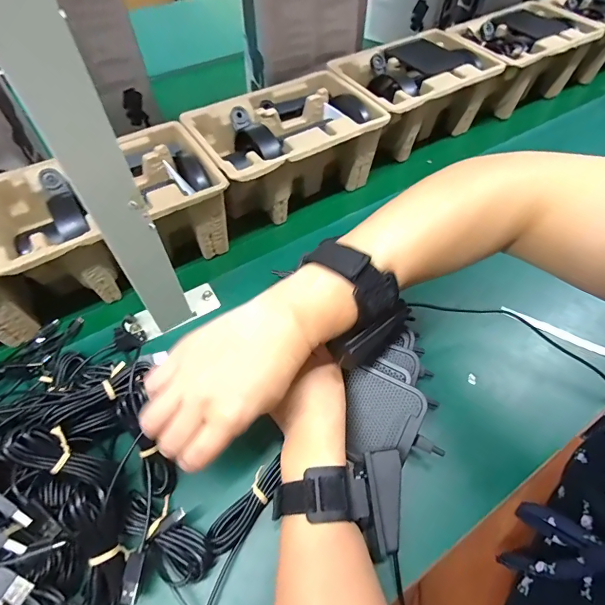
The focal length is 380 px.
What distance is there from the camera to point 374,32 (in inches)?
32.70

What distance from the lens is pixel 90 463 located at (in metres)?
0.297

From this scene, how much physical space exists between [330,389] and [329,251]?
0.113 meters

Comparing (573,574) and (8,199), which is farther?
(8,199)

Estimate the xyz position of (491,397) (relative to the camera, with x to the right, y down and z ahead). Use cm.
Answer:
(20.6, 10.3, 41.2)

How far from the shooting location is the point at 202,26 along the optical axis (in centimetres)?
91.7

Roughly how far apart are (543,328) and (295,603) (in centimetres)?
36.0

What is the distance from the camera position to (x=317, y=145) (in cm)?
44.5

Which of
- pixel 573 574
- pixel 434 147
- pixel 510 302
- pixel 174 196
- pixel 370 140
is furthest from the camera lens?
pixel 434 147

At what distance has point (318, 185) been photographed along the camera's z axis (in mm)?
550

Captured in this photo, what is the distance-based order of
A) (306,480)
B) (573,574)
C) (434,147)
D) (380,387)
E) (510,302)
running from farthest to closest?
(434,147) → (510,302) → (380,387) → (306,480) → (573,574)

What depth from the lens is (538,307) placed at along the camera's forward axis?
1.377ft

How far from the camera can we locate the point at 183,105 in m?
0.852

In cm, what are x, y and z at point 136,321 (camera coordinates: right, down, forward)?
(-18.1, 2.0, 41.1)

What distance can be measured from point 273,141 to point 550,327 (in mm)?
380

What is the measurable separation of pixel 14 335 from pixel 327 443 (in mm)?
343

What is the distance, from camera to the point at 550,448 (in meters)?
0.390

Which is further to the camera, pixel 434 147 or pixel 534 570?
pixel 434 147

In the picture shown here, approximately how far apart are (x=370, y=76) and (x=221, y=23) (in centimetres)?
57.9

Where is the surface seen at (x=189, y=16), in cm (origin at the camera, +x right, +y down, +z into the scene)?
(-26.8, -67.8, 89.8)

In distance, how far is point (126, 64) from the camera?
514 mm

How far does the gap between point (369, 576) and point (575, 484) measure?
0.153 metres
